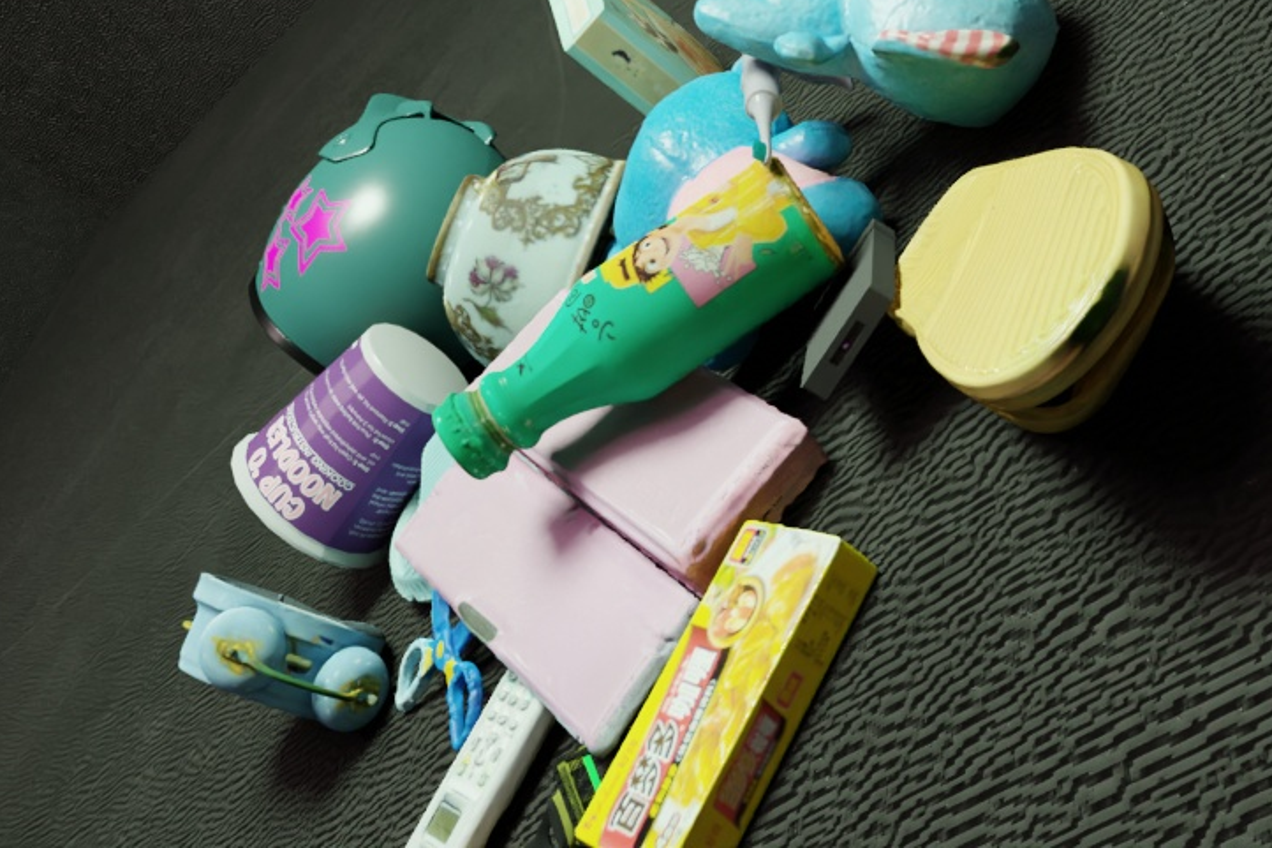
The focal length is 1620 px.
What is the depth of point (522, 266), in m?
0.963
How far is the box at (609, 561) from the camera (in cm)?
80.9
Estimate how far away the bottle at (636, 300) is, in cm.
78.2
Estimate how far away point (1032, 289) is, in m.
0.593
